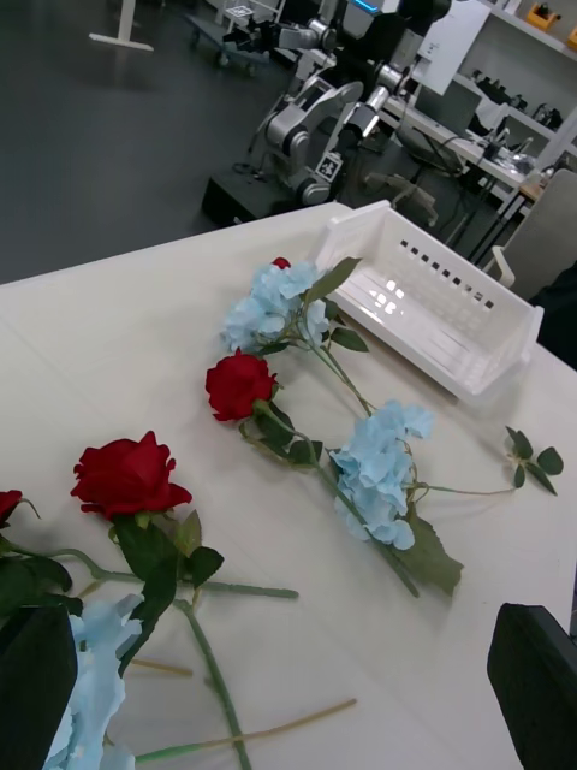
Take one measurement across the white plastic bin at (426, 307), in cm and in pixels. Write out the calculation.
True size ≈ 36.1 cm
Edge pixels: (328, 230), (521, 372)
Apparent size = √((521 - 328)² + (372 - 230)²) = 240 px
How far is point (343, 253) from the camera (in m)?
0.845
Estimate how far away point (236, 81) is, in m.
4.416
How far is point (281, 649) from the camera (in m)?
0.383
